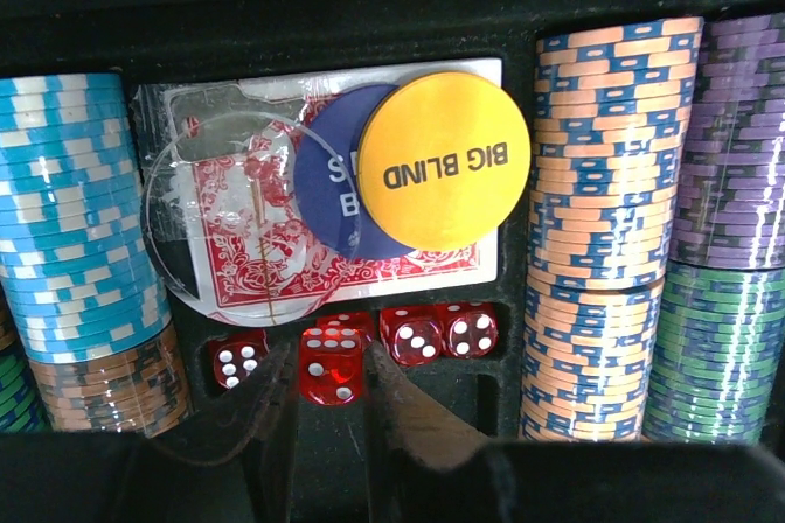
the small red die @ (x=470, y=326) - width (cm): 1.8
